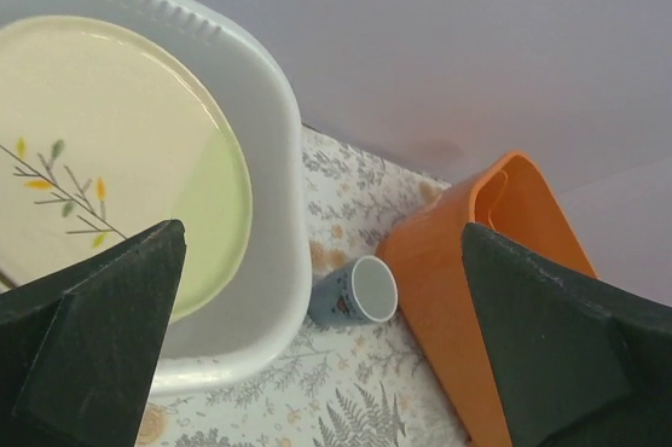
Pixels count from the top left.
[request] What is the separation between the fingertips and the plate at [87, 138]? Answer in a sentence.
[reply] From the fingertips, the distance to the plate at [87, 138] comes to 8.7 inches.
